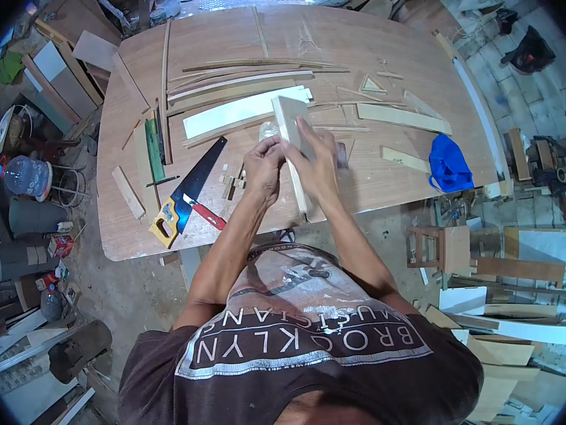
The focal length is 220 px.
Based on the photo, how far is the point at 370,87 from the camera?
0.787 meters

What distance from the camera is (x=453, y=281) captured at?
1.508 meters

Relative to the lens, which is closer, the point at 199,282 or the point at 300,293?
the point at 300,293

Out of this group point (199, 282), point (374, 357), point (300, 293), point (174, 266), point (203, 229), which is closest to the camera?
point (374, 357)

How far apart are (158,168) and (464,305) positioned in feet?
8.174

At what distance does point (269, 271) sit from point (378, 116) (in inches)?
30.19

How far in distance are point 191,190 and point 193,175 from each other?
0.054 meters

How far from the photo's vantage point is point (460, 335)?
4.062 feet

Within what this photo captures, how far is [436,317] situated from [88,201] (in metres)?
3.300

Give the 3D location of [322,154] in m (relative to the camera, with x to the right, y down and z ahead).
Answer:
(0.065, -0.095, 0.347)

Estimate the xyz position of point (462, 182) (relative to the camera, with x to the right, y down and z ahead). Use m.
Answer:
(0.739, -0.130, 0.668)

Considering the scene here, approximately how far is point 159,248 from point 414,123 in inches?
45.09

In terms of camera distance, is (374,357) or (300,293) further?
(300,293)

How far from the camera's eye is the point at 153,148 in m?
0.677

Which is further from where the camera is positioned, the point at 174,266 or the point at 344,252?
the point at 174,266

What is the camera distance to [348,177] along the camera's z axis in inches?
29.28

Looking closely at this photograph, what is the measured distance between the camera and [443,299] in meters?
1.555

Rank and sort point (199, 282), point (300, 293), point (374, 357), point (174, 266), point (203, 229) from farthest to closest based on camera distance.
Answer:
point (174, 266)
point (203, 229)
point (199, 282)
point (300, 293)
point (374, 357)

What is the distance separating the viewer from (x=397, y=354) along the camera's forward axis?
0.165 metres

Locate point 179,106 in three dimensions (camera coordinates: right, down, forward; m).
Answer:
(-0.394, -0.405, 0.692)

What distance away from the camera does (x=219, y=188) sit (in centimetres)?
69.9

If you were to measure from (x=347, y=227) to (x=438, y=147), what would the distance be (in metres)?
0.766

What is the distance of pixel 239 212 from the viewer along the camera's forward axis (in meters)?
0.365
